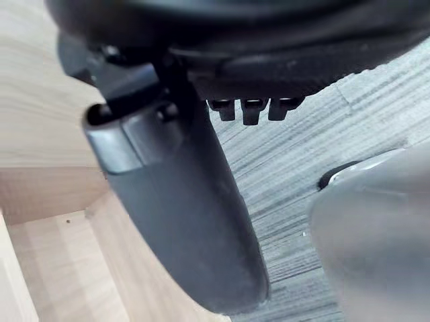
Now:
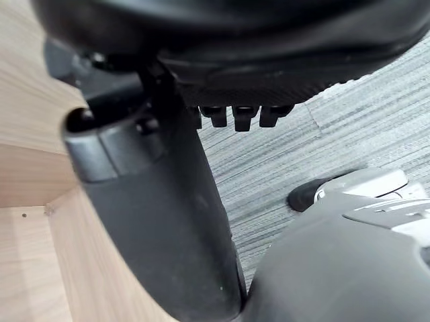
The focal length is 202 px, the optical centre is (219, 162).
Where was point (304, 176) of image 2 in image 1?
[335, 158]
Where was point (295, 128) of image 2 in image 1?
[322, 107]
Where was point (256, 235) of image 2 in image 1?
[288, 223]
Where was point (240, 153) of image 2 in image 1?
[263, 140]
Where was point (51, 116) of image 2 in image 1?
[76, 132]
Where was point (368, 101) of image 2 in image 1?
[404, 67]
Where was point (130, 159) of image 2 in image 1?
moved
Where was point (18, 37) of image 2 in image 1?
[30, 64]
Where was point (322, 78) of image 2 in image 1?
on the gripper
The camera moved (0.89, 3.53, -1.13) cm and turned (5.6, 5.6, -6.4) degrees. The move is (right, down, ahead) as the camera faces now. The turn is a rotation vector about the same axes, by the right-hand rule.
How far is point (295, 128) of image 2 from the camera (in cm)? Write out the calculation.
Same point in image 1: (322, 107)
Lens distortion: small
With the camera's turn undone = (322, 107) rotated by (-5.6, -5.6, 6.4) degrees = (301, 140)
Parallax in y = 140 - 128 = 12 px
Pixels from centre = 140 - 162 = -22 px
Depth = (focal length * move down - pixels from centre * move ahead) / parallax = (202 * 3.53 - (-22) * (-1.13)) / 12 = (713.06 - 24.86) / 12 = 688.2 / 12 = 57.4 cm
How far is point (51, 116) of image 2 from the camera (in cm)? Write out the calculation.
Same point in image 1: (76, 132)
Lens distortion: small
With the camera's turn undone = (76, 132) rotated by (-5.6, -5.6, 6.4) degrees = (50, 133)
Parallax in y = 133 - 116 = 17 px
Pixels from centre = 133 - 162 = -29 px
Depth = (focal length * move down - pixels from centre * move ahead) / parallax = (202 * 3.53 - (-29) * (-1.13)) / 17 = (713.06 - 32.77) / 17 = 680.29 / 17 = 40.0 cm
